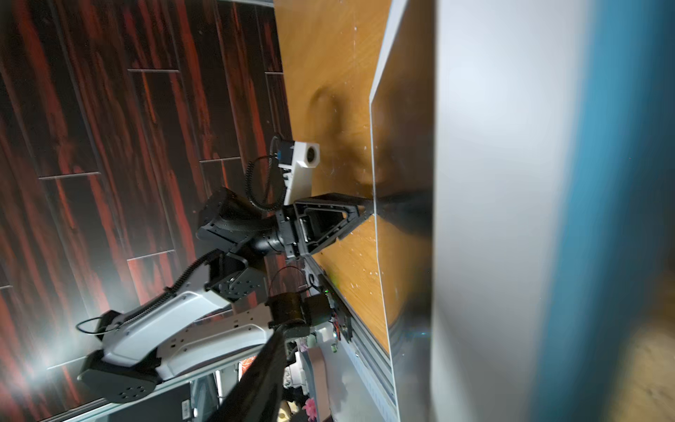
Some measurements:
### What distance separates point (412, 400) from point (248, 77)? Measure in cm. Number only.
77.0

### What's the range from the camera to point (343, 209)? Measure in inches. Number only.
10.6

